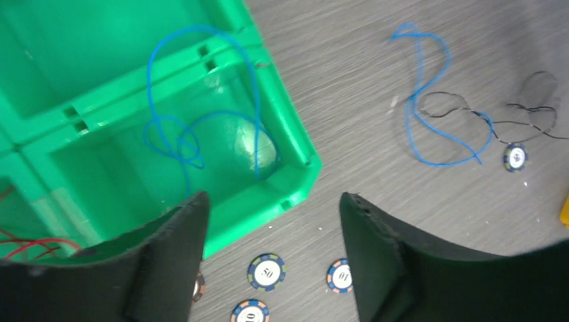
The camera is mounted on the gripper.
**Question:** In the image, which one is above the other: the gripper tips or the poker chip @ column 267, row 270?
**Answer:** the gripper tips

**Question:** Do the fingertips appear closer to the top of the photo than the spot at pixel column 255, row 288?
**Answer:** yes

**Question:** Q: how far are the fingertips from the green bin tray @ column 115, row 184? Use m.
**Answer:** 0.175 m

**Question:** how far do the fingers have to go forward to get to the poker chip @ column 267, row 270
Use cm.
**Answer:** 2.5 cm

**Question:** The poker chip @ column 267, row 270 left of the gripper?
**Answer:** yes

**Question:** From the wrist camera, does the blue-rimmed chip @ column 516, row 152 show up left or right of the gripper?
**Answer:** right

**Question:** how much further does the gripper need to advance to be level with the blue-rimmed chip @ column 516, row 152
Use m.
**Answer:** 0.172 m

